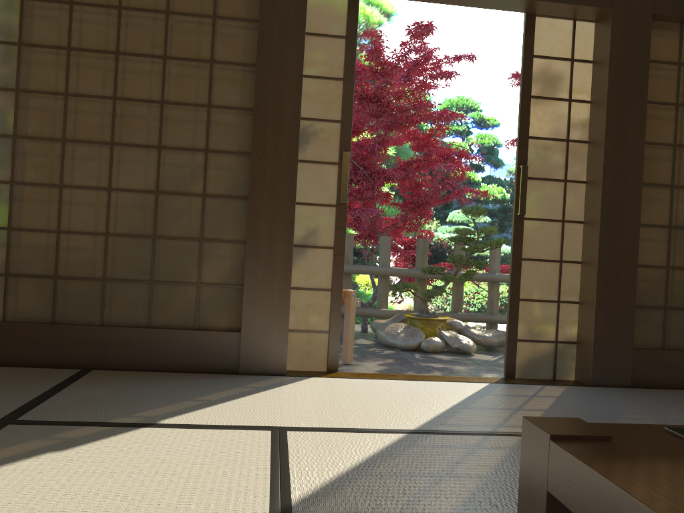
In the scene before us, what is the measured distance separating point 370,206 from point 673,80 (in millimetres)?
4246

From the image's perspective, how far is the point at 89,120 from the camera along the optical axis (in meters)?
3.25

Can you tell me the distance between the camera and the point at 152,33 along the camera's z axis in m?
3.28

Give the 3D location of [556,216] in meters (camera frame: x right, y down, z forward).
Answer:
(1.32, -0.25, 3.66)

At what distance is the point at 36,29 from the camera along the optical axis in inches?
126

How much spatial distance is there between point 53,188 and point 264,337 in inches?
55.5

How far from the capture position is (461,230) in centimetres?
534

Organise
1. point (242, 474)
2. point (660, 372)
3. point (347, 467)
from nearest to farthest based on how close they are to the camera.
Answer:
1. point (242, 474)
2. point (347, 467)
3. point (660, 372)

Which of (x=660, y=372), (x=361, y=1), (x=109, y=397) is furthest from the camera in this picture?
(x=361, y=1)

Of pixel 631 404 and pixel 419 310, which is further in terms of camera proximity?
pixel 419 310

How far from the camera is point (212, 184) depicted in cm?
332

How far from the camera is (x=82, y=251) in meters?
3.25

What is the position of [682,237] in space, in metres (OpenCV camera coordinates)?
(2.10, -0.12, 3.64)

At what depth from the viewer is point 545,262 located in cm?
366

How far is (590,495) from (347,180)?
2629 mm

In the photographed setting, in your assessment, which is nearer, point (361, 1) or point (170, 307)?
point (170, 307)

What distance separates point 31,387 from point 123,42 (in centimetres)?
188

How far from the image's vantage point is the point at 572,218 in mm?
3676

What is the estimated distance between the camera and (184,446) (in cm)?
201

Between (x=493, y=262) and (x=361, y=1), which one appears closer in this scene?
(x=493, y=262)

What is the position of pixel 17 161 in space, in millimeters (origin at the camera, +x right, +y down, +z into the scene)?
(-1758, -511, 3205)

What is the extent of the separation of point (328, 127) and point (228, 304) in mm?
1189

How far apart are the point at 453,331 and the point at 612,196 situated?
215 centimetres
